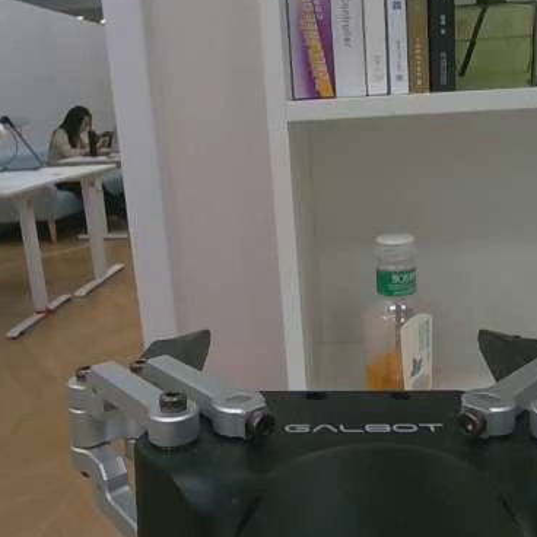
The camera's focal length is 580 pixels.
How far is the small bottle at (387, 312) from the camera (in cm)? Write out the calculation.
Real size ≈ 5.9 cm
Edge pixels: (366, 312), (425, 312)
Apparent size = 425 - 366 = 59 px
Depth = focal length × real size / apparent size = 580 × 5.9 / 59 = 58.0 cm
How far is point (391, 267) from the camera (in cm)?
57.2
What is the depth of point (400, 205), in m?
0.776
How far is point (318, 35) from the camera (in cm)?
56.5
